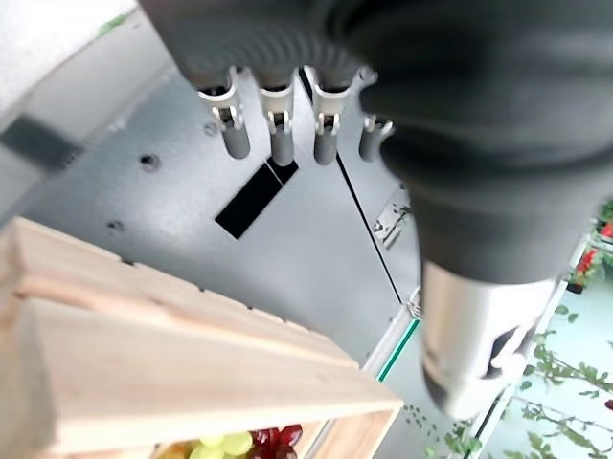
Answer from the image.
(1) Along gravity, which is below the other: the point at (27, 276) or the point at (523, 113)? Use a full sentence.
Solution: Of the point at (27, 276) and the point at (523, 113), the point at (27, 276) is lower.
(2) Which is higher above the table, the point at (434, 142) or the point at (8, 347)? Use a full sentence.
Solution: The one that's higher is the point at (434, 142).
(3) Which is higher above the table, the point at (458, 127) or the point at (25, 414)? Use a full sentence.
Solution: Of the point at (458, 127) and the point at (25, 414), the point at (458, 127) is higher.
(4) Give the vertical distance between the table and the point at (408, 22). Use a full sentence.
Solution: Relative to the table, the height of the point at (408, 22) is 17.1 cm.
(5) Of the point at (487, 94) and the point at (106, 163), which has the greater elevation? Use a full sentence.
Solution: Of the point at (487, 94) and the point at (106, 163), the point at (487, 94) is higher.
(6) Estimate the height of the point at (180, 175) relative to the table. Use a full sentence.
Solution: The point at (180, 175) is 0.0 cm above the table.
